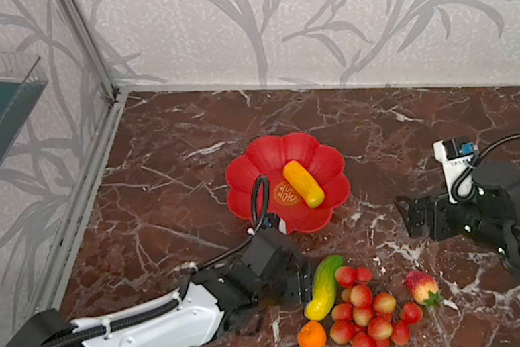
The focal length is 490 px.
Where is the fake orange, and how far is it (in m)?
(311, 337), 0.816 m
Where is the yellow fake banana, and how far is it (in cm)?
(294, 172), 103.4 cm
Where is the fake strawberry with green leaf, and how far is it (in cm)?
(423, 288), 87.0 cm
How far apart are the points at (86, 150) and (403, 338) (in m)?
0.84
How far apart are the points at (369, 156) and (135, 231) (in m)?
0.52
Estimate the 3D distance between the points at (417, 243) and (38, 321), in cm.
68.6
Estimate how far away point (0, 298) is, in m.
0.87
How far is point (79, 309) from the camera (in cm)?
88.9
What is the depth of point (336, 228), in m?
0.99
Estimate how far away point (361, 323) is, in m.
0.82
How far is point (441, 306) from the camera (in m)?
0.89
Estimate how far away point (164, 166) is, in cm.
109.3
